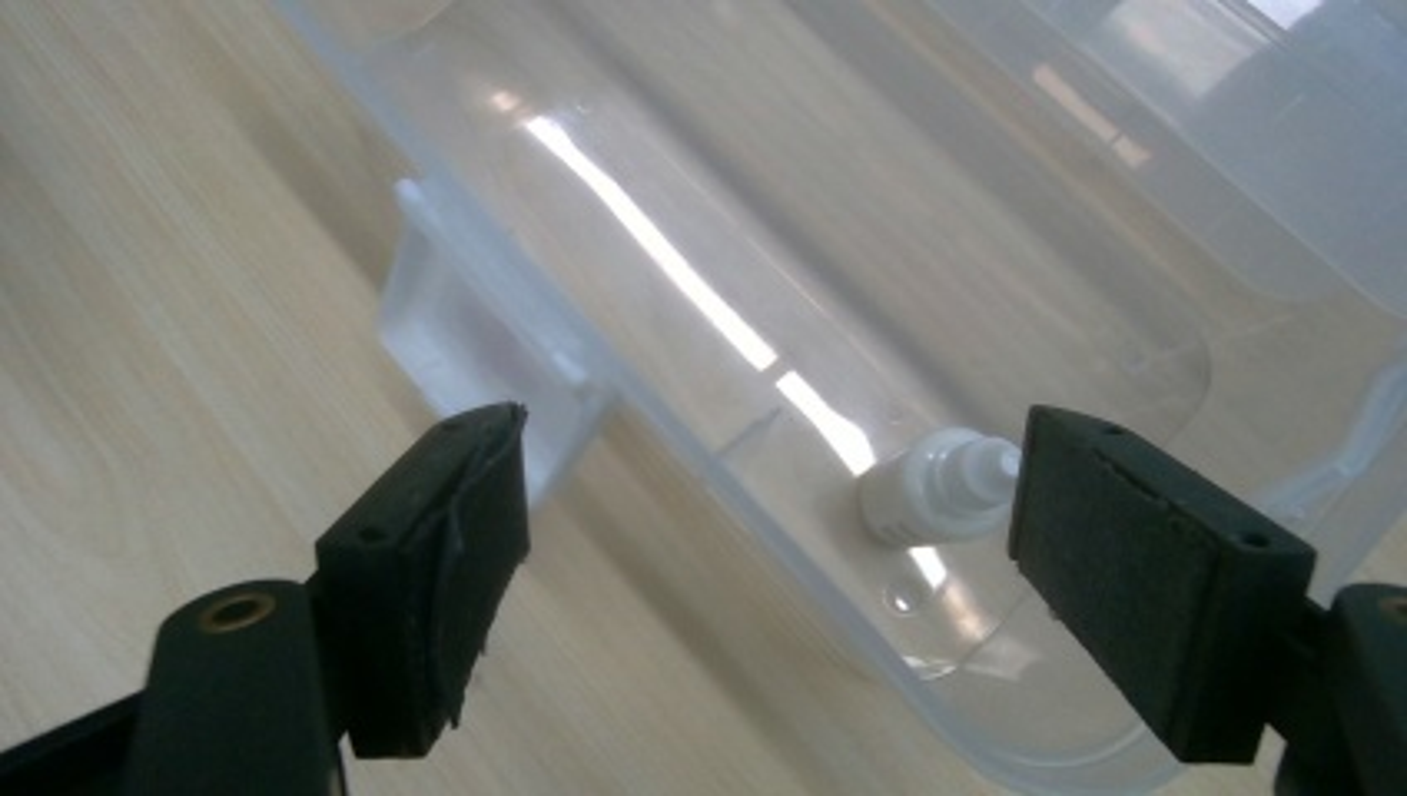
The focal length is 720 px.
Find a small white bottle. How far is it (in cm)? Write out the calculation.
Location: (940, 485)
Opposite edges: (936, 433), (945, 542)
Span in pixels = sqrt((945 - 936)^2 + (542 - 433)^2) = 109 px
Actual span: about 3.0 cm
Distance from the camera = focal length * actual span / span in pixels = 720 * 3.0 / 109 = 19.8 cm
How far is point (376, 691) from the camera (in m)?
0.068
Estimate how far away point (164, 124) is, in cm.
27.0
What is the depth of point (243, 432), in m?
0.243
